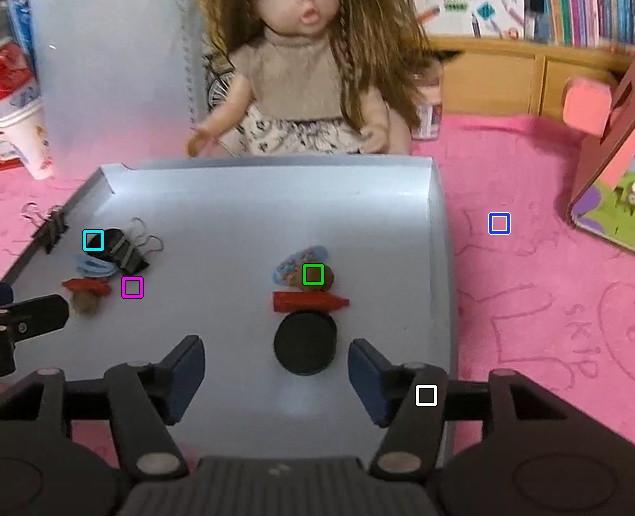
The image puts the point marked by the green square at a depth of 0.25 metres.
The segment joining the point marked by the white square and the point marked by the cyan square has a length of 0.30 metres.
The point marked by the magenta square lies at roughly 0.27 metres from the camera.
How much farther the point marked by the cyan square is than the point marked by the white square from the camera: 0.21 metres.
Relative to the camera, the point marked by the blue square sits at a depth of 0.29 metres.
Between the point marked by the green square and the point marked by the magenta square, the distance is 0.13 metres.
